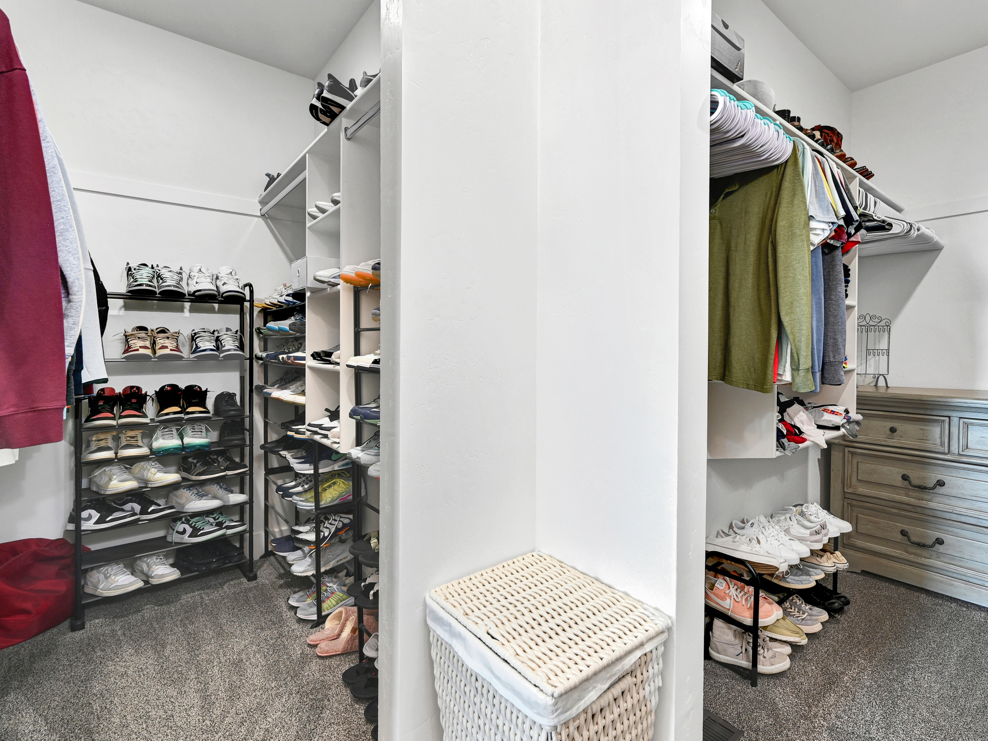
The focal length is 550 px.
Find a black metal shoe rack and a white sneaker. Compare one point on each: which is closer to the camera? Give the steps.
Black metal shoe rack: at (358, 467), depth ≈ 194.4 cm
White sneaker: at (742, 548), depth ≈ 173.7 cm
Compare the depths: 173.7 < 194.4
Closer to the camera: white sneaker
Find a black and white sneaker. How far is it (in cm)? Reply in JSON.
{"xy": [103, 516], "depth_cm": 197.3}
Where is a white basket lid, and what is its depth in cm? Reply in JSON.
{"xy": [553, 621], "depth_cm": 105.1}
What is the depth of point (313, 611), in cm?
191.1
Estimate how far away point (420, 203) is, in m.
1.12
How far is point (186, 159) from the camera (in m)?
2.28
